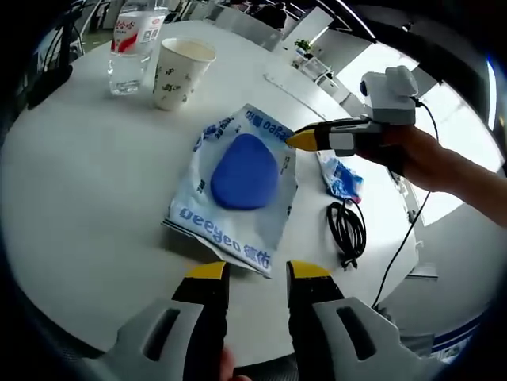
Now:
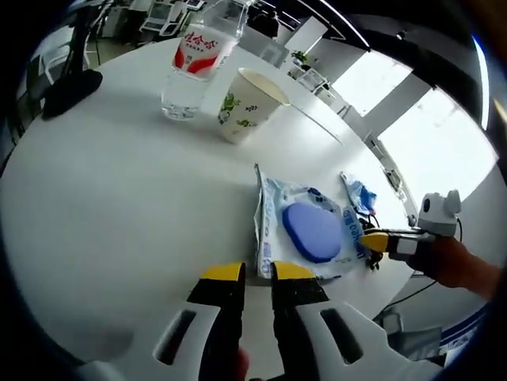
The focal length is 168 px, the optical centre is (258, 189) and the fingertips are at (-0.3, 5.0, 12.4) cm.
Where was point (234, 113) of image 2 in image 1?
[159, 80]
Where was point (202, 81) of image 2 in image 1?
[133, 57]
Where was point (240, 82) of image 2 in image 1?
[162, 51]
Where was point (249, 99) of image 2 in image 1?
[168, 64]
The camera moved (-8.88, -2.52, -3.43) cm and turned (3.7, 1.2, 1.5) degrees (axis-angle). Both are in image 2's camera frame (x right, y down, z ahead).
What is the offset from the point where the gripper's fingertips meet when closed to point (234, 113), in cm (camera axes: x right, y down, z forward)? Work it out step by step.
Match in image 1: (159, 80)
Lens distortion: too large to triangulate
Depth ≈ 17.1 cm
Right of the camera ≈ -2.7 cm
Down from the camera ≈ -8.3 cm
From the fingertips = (right, down, depth) - fingertips = (-2.7, -8.3, 17.1) - (-0.3, 5.0, 12.4) = (-2.4, -13.3, 4.7) cm
Between the fingers? no
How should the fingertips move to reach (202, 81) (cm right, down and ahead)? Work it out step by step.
Match in image 1: (133, 57)
Lens distortion: too large to triangulate
Depth ≈ 13.6 cm
Right of the camera ≈ -5.6 cm
Down from the camera ≈ -10.8 cm
From the fingertips = (right, down, depth) - fingertips = (-5.6, -10.8, 13.6) - (-0.3, 5.0, 12.4) = (-5.3, -15.8, 1.2) cm
Between the fingers? no
